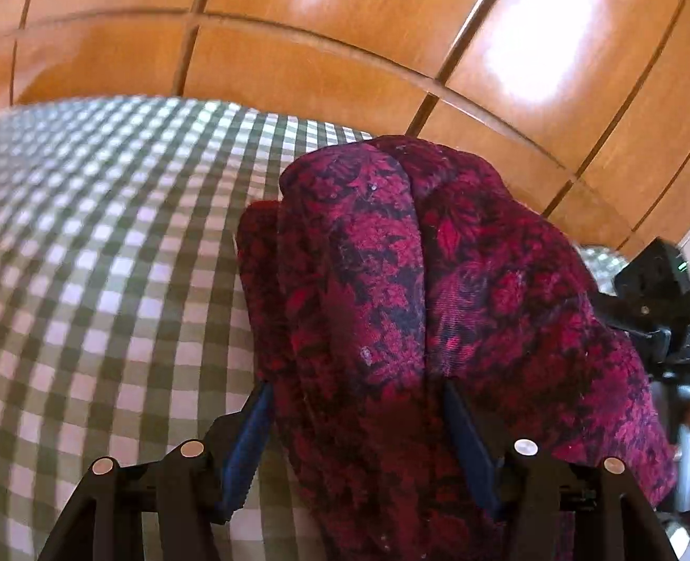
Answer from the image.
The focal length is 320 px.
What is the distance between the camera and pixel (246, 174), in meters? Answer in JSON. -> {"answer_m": 0.303}
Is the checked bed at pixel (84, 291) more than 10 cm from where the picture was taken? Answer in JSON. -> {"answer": true}
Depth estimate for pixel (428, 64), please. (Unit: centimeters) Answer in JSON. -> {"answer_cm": 41.8}
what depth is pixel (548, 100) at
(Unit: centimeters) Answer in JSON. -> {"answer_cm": 45.3}
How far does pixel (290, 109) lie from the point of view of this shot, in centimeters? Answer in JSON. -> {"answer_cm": 45.5}
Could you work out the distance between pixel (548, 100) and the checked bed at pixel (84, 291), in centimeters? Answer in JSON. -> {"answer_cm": 70.5}
